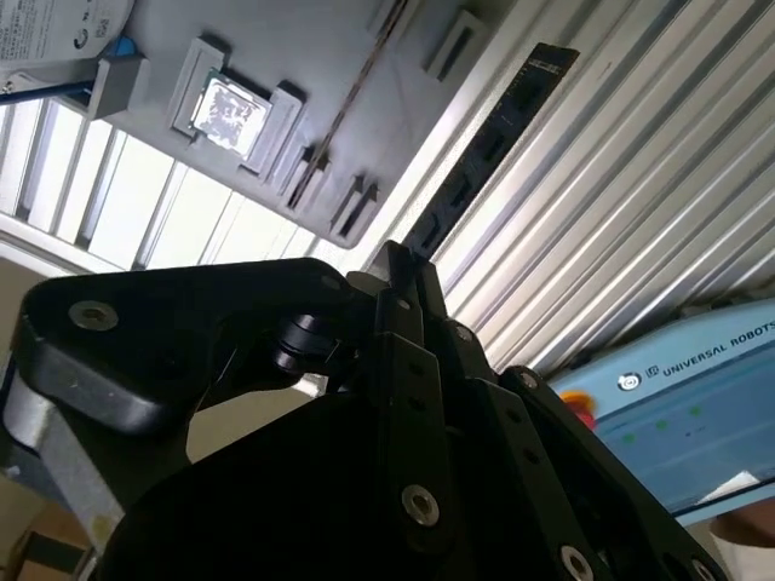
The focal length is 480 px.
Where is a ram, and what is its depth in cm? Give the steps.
Location: (484, 145)
Opposite edges: (412, 250), (559, 47)
Size in pixels = √((559 − 412)² + (250 − 47)²) = 251 px
Actual size ≈ 6.9 cm
Distance from the camera = focal length × actual size / size in pixels = 480 × 6.9 / 251 = 13.2 cm
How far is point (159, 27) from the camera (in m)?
0.256
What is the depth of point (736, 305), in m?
0.329
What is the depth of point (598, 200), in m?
0.316
